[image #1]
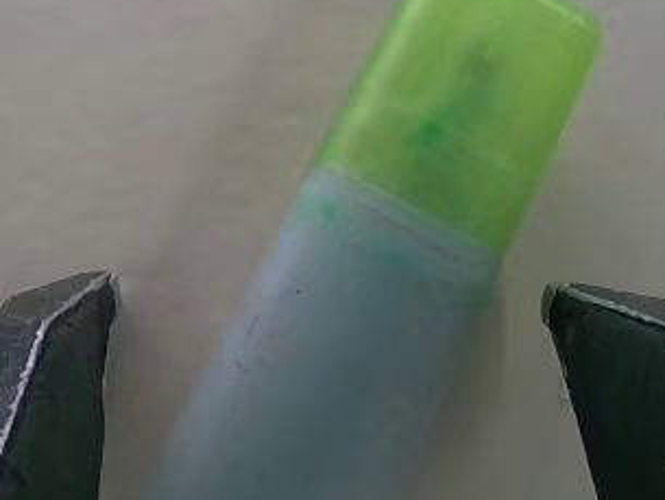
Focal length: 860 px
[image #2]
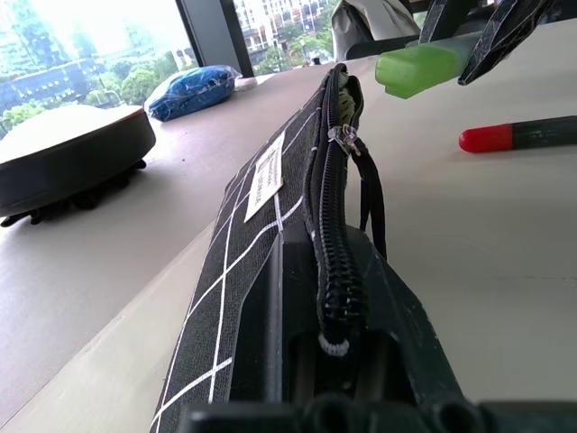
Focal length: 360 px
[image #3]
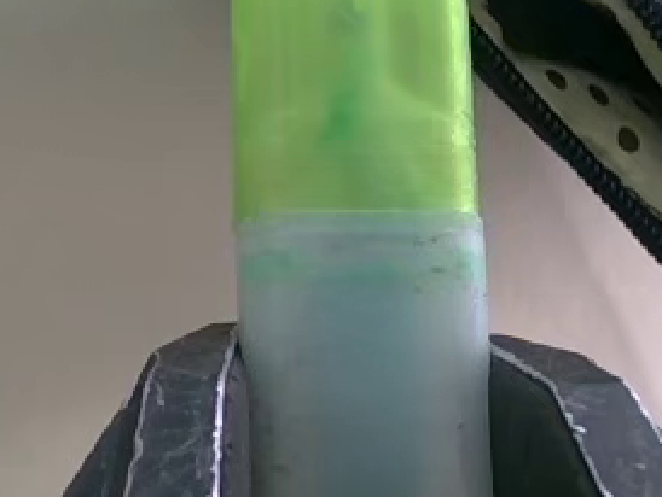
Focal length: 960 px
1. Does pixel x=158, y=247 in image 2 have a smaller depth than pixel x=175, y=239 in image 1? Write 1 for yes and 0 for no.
0
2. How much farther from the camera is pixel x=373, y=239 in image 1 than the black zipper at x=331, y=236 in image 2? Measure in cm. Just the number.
2.7
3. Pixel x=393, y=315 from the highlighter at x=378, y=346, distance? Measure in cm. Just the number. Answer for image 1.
0.4
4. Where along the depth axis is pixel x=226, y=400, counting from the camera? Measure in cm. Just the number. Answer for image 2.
6.0
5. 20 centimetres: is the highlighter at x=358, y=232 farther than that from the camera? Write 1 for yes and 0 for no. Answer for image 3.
0
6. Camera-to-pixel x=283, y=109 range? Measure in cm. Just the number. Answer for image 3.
9.0
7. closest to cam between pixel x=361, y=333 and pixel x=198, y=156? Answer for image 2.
pixel x=361, y=333
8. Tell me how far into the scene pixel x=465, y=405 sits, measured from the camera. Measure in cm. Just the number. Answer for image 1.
11.4
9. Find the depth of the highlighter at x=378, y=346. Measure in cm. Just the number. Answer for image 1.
10.0
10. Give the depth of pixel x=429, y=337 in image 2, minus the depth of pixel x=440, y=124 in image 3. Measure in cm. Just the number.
-2.9
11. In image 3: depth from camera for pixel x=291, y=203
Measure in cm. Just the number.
8.8
